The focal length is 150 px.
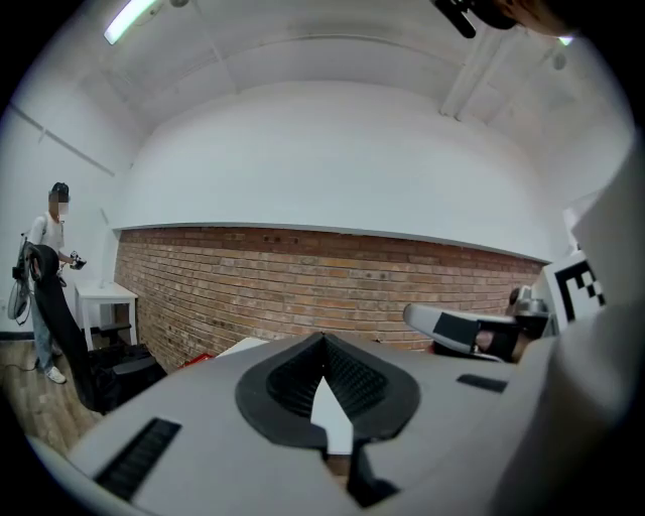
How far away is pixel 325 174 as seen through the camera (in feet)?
2.71

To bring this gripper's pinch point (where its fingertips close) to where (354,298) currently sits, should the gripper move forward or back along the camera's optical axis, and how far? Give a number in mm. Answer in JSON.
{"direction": "forward", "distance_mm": 742}

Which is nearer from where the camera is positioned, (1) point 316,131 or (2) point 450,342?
(2) point 450,342

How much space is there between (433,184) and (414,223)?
0.33m

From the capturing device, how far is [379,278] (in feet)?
2.83

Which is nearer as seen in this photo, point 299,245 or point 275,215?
point 275,215

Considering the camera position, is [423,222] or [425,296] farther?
[425,296]

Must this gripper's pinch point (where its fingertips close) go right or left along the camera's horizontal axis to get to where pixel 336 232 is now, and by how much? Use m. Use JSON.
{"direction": "right", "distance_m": 0.068}

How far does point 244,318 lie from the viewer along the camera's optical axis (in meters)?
0.86

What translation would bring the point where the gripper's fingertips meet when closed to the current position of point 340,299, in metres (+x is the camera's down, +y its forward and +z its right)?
(0.187, 0.744, 0.092)

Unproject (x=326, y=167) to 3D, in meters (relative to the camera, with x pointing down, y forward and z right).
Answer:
(-0.542, 0.833, 0.019)

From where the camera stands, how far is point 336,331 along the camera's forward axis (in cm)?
82.5

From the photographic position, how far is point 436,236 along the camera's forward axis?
2.440 ft

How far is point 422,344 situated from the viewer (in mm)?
780

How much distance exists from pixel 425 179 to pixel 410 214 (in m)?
0.29

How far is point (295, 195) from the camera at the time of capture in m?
0.81

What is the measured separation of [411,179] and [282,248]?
90.2 cm

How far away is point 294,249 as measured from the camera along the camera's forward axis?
915 mm

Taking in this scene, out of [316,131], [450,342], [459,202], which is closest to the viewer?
[450,342]

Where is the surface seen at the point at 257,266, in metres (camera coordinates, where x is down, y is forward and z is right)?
(0.053, 0.910, -0.409)

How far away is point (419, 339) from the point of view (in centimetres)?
78.7

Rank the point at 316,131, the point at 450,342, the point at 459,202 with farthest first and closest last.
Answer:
the point at 316,131 > the point at 459,202 > the point at 450,342

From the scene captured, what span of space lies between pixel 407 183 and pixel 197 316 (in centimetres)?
166.3

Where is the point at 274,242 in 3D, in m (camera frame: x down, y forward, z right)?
(-0.099, 0.929, -0.303)

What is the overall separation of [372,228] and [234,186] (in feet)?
2.91

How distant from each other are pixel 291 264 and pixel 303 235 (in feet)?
0.64

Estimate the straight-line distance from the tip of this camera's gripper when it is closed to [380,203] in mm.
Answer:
823
